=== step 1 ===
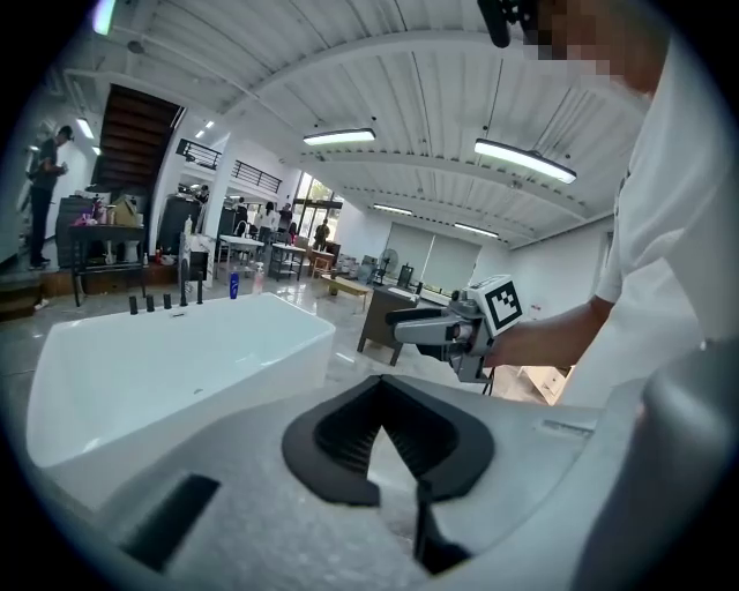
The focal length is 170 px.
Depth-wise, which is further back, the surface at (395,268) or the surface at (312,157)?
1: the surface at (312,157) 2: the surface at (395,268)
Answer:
2: the surface at (395,268)
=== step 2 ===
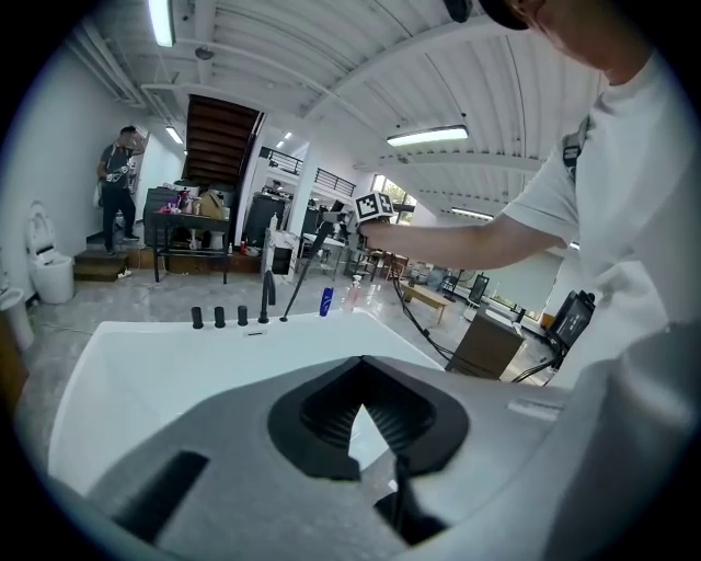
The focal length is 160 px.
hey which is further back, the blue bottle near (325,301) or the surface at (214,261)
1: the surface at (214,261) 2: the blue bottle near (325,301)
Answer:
1: the surface at (214,261)
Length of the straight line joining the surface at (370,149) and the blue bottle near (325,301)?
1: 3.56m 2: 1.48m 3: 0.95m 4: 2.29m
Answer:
1: 3.56m
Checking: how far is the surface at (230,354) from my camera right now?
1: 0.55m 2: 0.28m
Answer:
1: 0.55m
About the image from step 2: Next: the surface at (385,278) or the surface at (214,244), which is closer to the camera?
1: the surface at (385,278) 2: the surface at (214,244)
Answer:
2: the surface at (214,244)
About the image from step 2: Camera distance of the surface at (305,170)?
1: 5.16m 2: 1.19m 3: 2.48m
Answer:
3: 2.48m
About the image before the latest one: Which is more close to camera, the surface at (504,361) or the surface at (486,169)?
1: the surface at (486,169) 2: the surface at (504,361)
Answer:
2: the surface at (504,361)
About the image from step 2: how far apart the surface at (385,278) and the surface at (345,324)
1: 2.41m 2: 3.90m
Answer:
2: 3.90m
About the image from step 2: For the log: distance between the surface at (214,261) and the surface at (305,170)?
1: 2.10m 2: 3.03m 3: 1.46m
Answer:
1: 2.10m
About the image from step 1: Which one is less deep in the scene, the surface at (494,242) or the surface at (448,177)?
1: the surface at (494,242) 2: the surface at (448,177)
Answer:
2: the surface at (448,177)
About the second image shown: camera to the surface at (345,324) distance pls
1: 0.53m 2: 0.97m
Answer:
2: 0.97m
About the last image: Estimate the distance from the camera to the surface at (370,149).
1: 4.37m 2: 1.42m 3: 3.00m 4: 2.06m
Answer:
3: 3.00m
